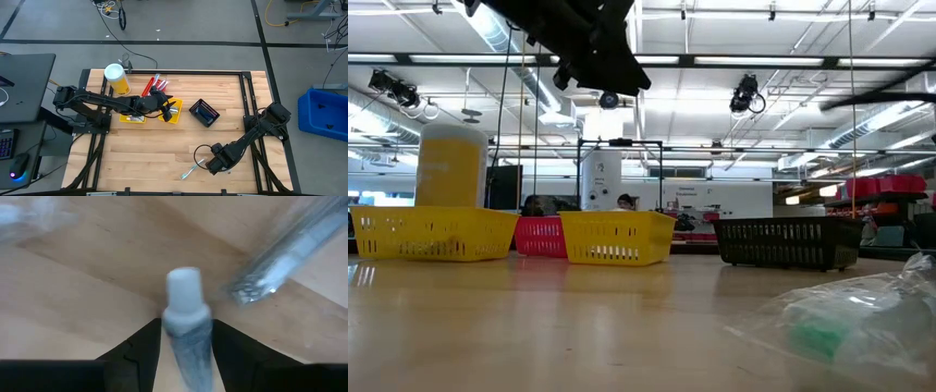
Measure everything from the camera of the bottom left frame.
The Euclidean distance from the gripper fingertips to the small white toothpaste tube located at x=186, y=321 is 10 millimetres.
